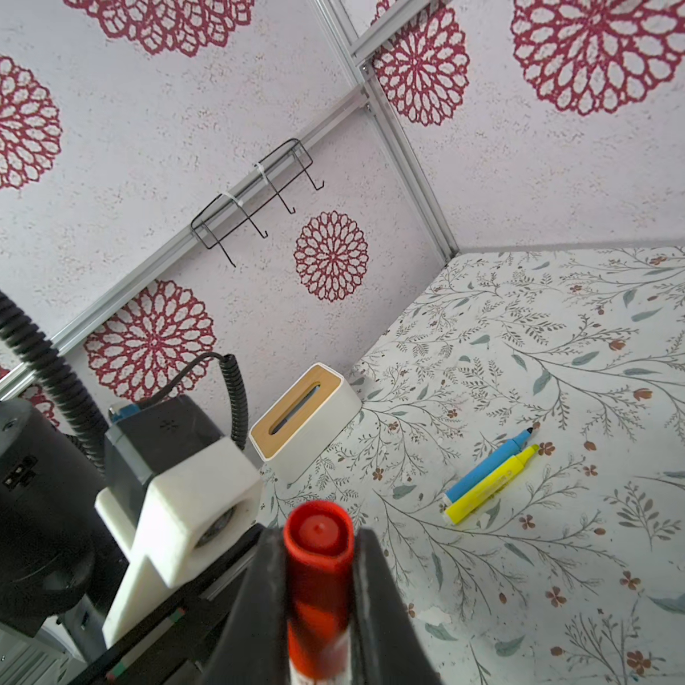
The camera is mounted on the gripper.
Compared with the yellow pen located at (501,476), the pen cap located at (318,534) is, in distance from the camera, closer.
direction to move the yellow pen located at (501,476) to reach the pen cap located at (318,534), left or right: left
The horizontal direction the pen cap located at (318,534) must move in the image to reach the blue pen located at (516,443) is right.
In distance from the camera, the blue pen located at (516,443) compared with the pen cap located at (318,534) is farther.
